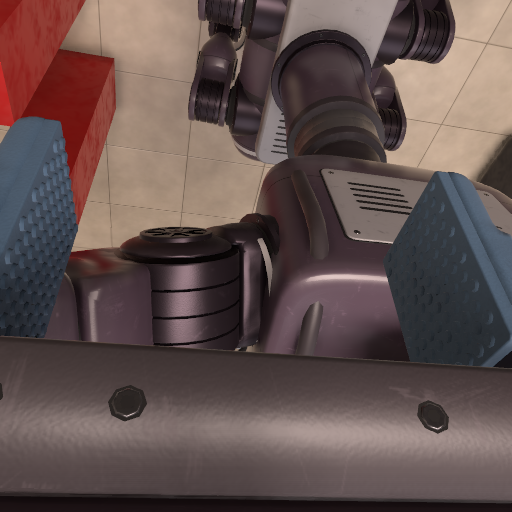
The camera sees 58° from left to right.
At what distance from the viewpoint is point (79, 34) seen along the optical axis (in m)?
1.42

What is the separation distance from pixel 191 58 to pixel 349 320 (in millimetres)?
1337

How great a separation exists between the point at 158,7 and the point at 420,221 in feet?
4.84

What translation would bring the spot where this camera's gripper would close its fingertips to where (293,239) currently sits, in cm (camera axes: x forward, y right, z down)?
(25.9, 3.4, 0.2)

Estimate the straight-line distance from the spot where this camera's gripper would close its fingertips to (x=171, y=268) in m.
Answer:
0.22

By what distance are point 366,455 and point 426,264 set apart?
0.07 metres

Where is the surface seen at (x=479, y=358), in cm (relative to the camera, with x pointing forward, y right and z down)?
(9.9, 4.7, 2.2)

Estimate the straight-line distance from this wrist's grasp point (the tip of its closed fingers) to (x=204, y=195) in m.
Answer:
1.82

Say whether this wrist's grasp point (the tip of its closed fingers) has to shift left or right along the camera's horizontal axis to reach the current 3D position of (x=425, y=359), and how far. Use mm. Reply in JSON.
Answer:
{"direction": "right", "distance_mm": 46}

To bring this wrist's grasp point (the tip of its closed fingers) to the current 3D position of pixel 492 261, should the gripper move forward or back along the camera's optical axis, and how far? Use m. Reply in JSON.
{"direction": "back", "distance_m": 0.028}

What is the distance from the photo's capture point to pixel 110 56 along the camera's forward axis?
1.48 meters

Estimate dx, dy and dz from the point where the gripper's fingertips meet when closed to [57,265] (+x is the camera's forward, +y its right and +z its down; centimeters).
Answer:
(-1.3, -4.8, 1.8)

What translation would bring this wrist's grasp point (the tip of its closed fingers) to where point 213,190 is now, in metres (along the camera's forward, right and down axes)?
(1.774, -0.172, -0.254)

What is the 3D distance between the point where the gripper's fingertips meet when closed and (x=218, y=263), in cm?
22.9

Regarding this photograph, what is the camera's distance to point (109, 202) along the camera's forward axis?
194.0 cm

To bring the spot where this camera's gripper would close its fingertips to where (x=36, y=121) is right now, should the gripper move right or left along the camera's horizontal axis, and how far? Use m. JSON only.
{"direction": "left", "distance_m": 0.048}

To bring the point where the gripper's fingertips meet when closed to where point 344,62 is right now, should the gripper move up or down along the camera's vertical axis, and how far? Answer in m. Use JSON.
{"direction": "up", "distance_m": 0.321}

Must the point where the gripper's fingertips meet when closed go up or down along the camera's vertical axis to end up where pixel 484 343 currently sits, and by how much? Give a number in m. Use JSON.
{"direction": "down", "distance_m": 0.034}

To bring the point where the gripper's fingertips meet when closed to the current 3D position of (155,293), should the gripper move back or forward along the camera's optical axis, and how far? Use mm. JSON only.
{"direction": "forward", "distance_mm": 215}

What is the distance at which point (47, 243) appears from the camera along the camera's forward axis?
10.7 centimetres
